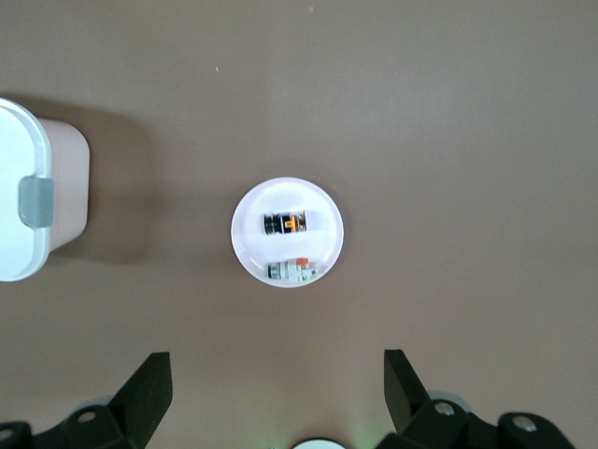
Q1. Does the TCP fall short of the orange switch after 200 mm along its heading?
A1. Yes.

